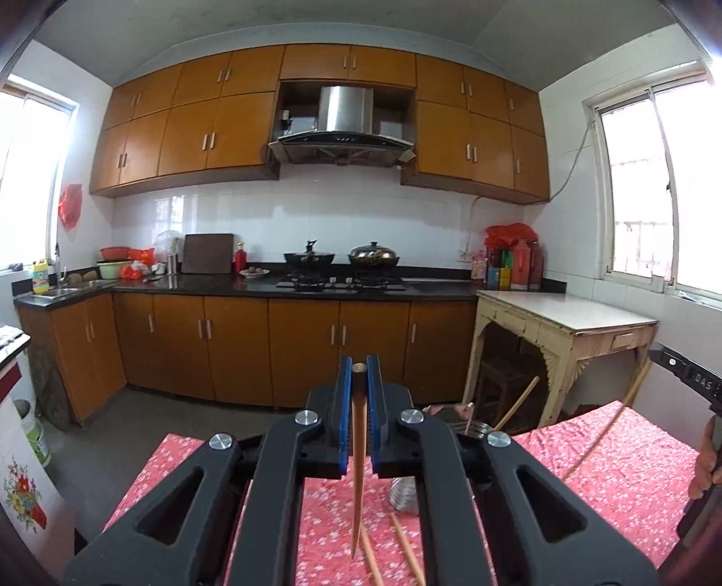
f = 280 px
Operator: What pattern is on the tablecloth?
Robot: Small white floral print
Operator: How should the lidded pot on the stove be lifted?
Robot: By its handles, keeping it level
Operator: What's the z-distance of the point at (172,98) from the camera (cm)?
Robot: Roughly 127 cm from the viewpoint.
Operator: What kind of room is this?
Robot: It is a kitchen with wooden cabinets and a dark countertop.
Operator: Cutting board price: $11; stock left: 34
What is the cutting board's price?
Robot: The cutting board costs $11.
